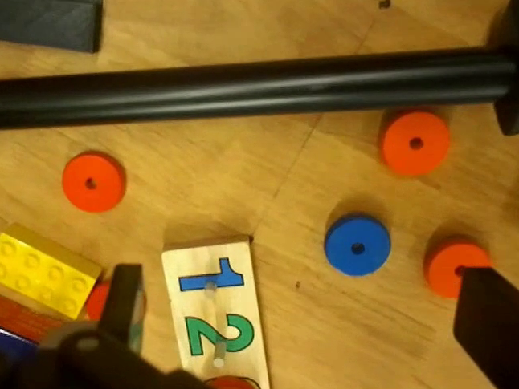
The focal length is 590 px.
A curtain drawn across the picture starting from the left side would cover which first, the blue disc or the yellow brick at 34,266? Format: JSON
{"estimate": "the yellow brick"}
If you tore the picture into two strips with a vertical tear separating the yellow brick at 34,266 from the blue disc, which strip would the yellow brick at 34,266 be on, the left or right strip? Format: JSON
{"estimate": "left"}
